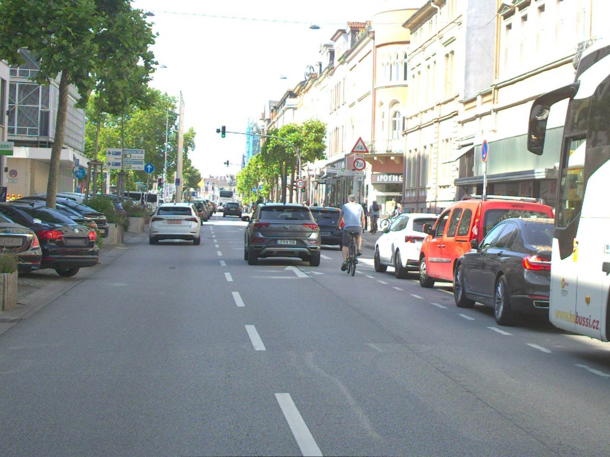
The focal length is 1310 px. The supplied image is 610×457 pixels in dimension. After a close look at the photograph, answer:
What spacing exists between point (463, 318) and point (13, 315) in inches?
250

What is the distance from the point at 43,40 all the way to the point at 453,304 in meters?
14.5

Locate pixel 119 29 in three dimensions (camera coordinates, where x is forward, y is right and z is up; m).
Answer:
(30.70, -4.36, 4.66)

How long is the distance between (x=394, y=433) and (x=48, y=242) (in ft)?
49.0

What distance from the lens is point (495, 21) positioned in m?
60.7

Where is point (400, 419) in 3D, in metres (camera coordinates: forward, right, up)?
(9.52, 0.70, -1.38)

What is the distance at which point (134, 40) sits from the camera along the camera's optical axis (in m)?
30.2

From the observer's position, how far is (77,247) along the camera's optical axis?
83.0 ft

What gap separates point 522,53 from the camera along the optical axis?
52.4 metres

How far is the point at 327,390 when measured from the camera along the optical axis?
36.1ft

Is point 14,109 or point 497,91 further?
point 14,109

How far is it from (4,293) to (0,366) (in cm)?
591

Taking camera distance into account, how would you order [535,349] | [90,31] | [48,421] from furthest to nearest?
[90,31] > [535,349] > [48,421]

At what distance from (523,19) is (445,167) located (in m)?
16.9

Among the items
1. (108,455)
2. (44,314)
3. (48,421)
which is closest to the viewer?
(108,455)

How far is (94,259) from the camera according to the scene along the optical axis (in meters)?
25.4

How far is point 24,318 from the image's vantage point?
17.4m

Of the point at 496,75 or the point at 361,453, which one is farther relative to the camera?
the point at 496,75

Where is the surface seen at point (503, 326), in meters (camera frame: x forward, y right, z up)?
(17.72, 2.68, -1.32)

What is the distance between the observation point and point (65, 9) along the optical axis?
29.9m

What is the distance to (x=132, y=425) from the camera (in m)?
9.14

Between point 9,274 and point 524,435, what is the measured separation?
10.9 metres

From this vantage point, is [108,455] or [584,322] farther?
[584,322]
